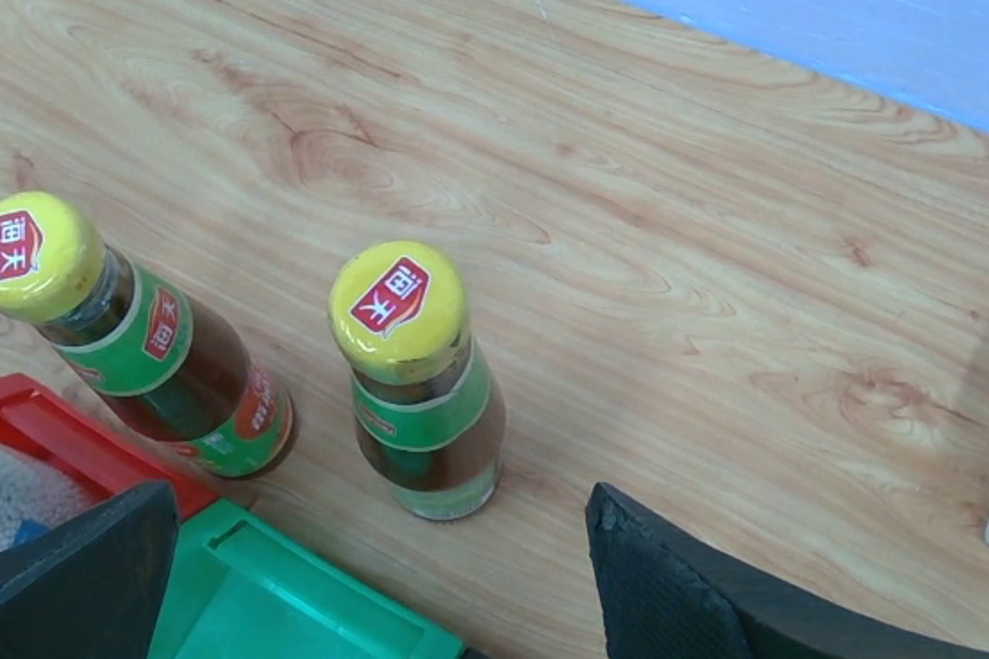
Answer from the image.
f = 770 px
Is the yellow cap seen at (34, 250) at a distance of less than 5 cm from the tips of the gripper fingers? Answer in JSON. -> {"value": false}
How far must you still advance to be level with the brown bottle seen at (429, 404)? Give it in cm. Answer in JSON. -> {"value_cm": 4.8}
Left or right of the gripper: the brown bottle seen at (429, 404)? Answer in JSON. -> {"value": "right"}
